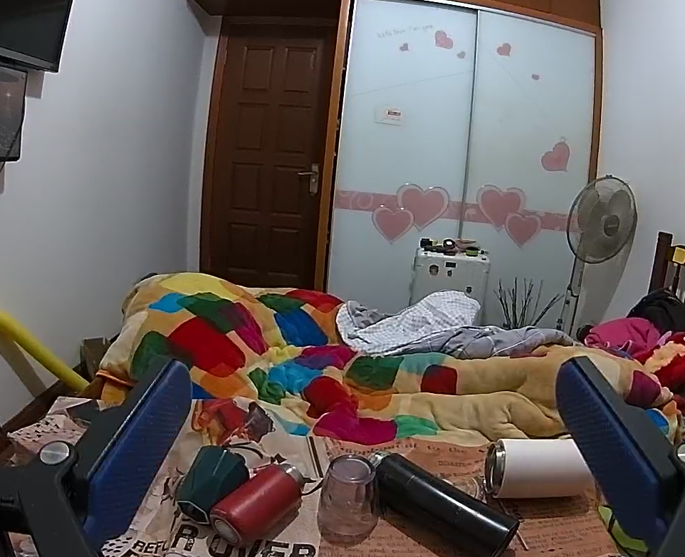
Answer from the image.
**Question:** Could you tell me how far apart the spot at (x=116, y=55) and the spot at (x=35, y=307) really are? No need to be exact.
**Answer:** 1.2 m

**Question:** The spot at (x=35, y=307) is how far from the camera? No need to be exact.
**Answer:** 1.4 m

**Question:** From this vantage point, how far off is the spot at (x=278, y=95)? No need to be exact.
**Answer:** 2.8 m

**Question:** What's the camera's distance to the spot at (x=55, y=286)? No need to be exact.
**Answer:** 1.5 m

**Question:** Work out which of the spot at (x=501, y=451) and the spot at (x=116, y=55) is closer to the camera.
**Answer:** the spot at (x=501, y=451)

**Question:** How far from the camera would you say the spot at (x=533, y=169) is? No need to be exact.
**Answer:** 2.2 m

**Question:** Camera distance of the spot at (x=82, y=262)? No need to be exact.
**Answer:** 1.7 m

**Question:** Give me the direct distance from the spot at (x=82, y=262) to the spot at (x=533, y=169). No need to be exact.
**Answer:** 2.4 m

